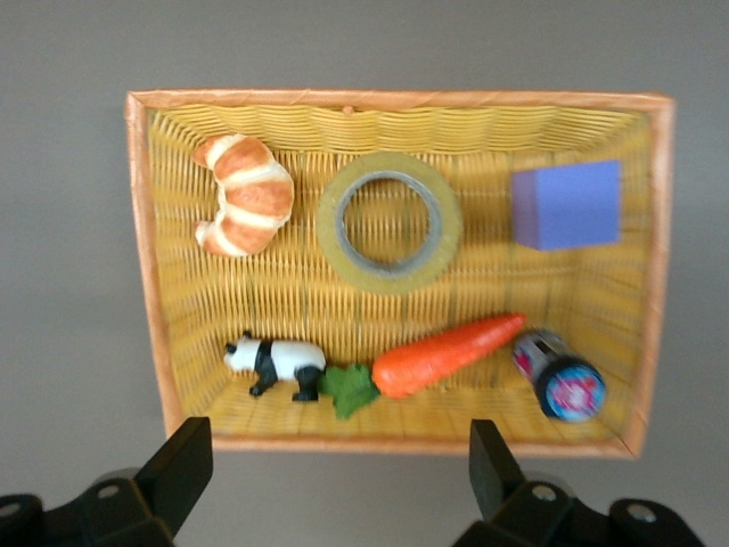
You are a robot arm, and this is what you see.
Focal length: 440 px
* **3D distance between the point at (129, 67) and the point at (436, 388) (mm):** 389
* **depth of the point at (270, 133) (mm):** 357
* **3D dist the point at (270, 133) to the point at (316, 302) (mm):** 150
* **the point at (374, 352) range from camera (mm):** 410
